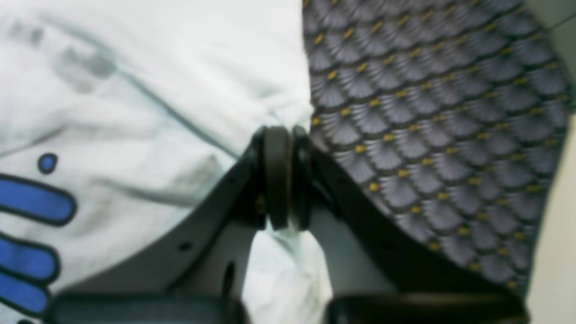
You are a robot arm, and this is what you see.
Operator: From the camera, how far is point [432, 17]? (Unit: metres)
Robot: 0.211 metres.
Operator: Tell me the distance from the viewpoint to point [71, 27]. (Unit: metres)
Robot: 0.138 metres.
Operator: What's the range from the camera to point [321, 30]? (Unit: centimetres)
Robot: 18.0 centimetres.
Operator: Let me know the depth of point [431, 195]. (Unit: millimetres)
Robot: 184 millimetres.
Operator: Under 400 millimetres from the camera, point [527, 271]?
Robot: Yep.
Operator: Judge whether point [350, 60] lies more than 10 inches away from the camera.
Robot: Nope.
